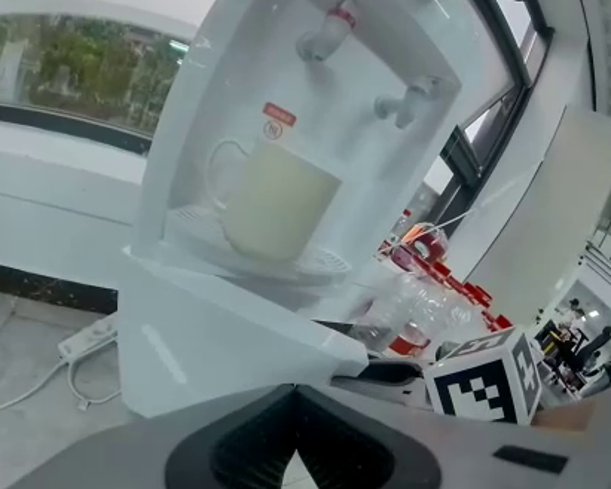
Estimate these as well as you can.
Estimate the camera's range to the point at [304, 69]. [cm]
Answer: 20.1 cm.
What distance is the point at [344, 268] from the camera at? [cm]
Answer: 30.4 cm.
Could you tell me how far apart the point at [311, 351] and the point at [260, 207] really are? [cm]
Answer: 15.4 cm.
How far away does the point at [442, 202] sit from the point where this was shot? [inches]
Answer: 52.2 in.
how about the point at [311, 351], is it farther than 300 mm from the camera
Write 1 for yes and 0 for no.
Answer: 0
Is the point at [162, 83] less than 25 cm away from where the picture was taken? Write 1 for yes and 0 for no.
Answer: 0
